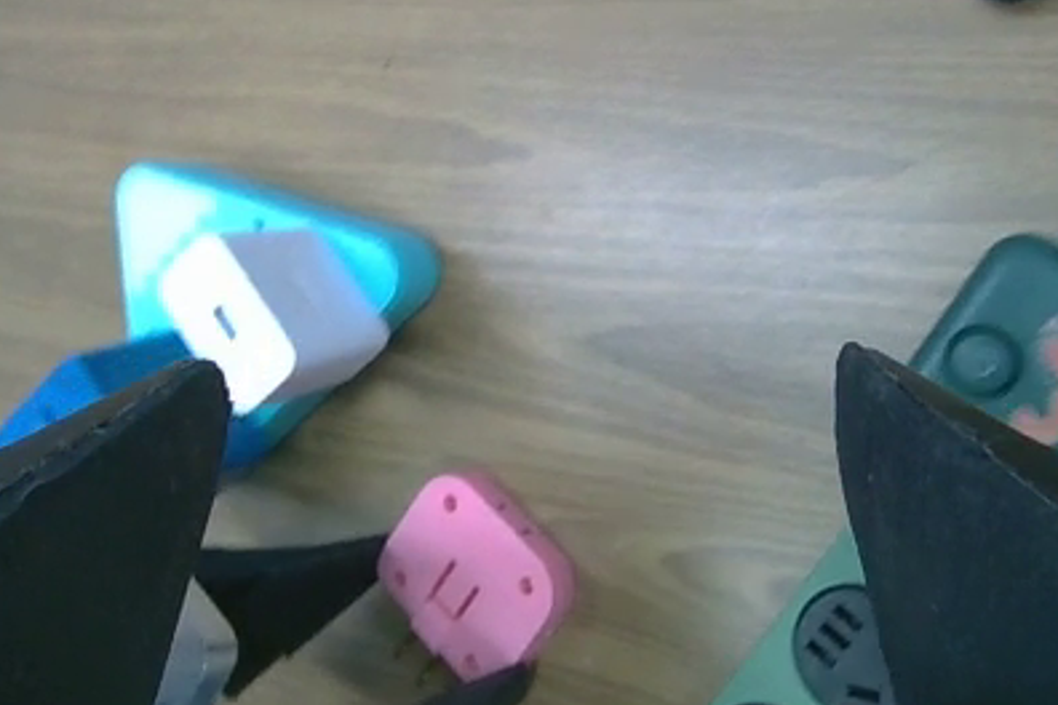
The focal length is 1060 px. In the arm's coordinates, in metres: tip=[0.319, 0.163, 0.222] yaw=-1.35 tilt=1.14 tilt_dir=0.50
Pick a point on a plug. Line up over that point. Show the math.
Plug: pixel (484, 586)
Going straight down, the gripper lands at: (883, 410)
Offset right in the picture ~ -0.133 m
Offset up in the picture ~ -0.056 m
Picture right, in the arm's axes = (cos(yaw), sin(yaw)) = (cos(-1.35), sin(-1.35)) = (0.219, -0.976)
Picture up, in the arm's axes = (-sin(yaw), cos(yaw)) = (0.976, 0.219)
Move = offset right * picture right + offset up * picture up = -0.133 * (0.219, -0.976) + (-0.056) * (0.976, 0.219) = (-0.084, 0.118) m
Goal = tip + move = (0.319, 0.163) + (-0.084, 0.118) = (0.235, 0.281) m
Distance to move = sqrt((-0.084)**2 + 0.118**2) = 0.145 m
Lined up before the move (within 0.02 m)? 0.145 >= 0.02, so no
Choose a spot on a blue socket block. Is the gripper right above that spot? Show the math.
Blue socket block: pixel (169, 206)
Going straight down, the gripper lands at: (883, 410)
Offset right in the picture ~ -0.252 m
Offset up in the picture ~ 0.082 m
Picture right, in the arm's axes = (cos(yaw), sin(yaw)) = (cos(-1.35), sin(-1.35)) = (0.219, -0.976)
Picture up, in the arm's axes = (-sin(yaw), cos(yaw)) = (0.976, 0.219)
Move = offset right * picture right + offset up * picture up = -0.252 * (0.219, -0.976) + 0.082 * (0.976, 0.219) = (0.025, 0.264) m
Goal = tip + move = (0.319, 0.163) + (0.025, 0.264) = (0.344, 0.427) m
Distance to move = sqrt(0.025**2 + 0.264**2) = 0.265 m
Lined up (within 0.02 m)? 0.265 >= 0.02, so no
